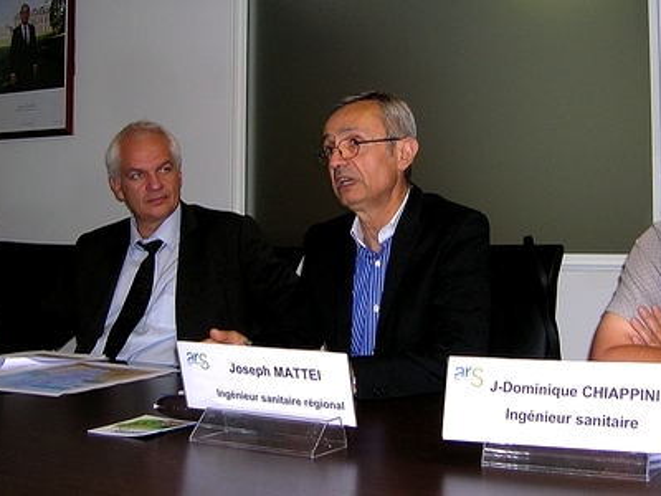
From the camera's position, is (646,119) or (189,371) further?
(646,119)

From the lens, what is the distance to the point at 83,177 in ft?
12.9

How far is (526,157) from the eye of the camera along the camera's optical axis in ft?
9.22

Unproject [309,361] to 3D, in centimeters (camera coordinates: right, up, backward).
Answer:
(-3, -15, -106)

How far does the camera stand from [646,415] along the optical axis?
0.90m

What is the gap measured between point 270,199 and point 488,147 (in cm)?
97

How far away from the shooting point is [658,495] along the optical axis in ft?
2.61

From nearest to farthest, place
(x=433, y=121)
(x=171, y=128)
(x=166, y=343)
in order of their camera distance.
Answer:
1. (x=166, y=343)
2. (x=433, y=121)
3. (x=171, y=128)

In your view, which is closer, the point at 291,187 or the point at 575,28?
the point at 575,28

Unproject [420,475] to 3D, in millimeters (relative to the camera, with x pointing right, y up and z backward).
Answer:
(99, -249, -884)

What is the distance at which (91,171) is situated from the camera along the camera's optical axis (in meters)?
3.89

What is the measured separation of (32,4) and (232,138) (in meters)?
1.50

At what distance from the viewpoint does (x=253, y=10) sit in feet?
11.3

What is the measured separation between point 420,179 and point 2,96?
2.41m

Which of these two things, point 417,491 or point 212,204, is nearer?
point 417,491

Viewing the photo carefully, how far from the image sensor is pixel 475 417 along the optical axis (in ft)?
3.16

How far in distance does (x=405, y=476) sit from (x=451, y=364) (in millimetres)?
167

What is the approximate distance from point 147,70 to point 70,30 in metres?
0.54

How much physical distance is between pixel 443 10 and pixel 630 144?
842mm

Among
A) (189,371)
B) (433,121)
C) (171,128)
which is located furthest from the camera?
(171,128)

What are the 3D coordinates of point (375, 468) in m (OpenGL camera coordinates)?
(0.05, -0.25, -0.91)

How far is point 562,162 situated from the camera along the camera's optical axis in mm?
2747

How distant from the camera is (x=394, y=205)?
77.9 inches
